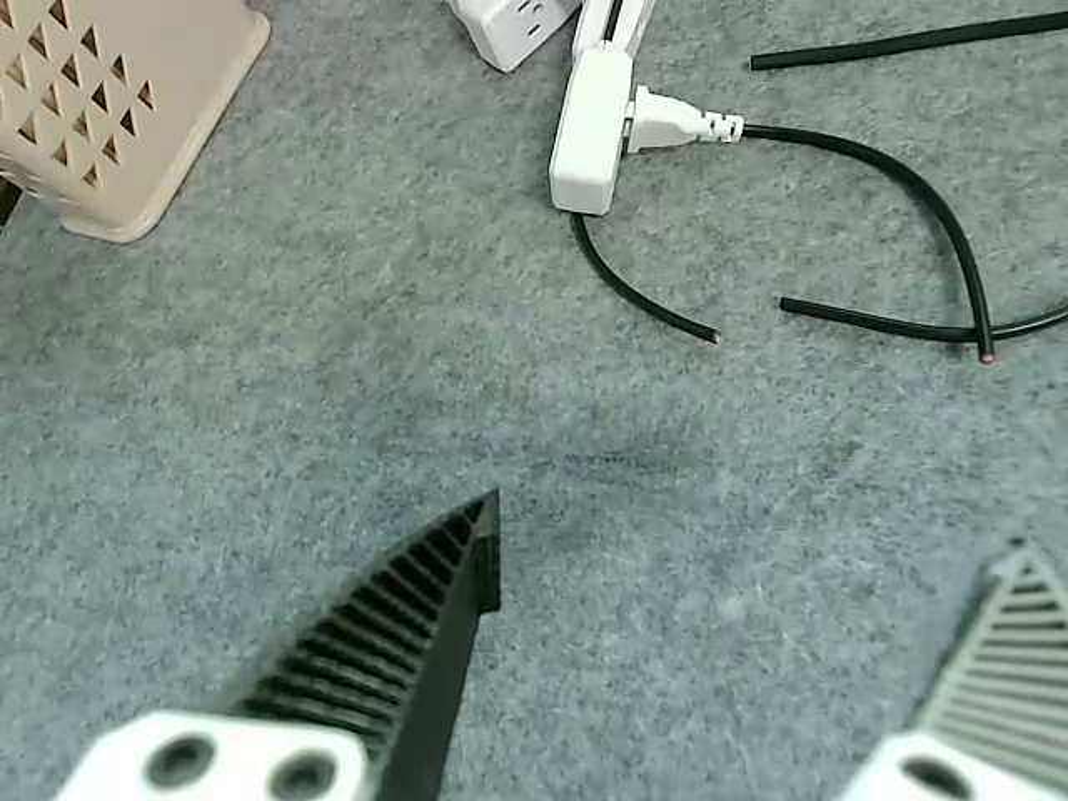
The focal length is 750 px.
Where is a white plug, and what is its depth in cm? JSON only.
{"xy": [668, 122], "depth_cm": 25.1}
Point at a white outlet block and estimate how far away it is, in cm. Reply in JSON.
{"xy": [588, 125], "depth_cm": 24.4}
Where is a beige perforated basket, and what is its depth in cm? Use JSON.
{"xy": [100, 100], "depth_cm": 32.5}
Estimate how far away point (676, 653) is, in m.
0.201
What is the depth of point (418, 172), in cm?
31.1
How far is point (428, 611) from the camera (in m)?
0.102
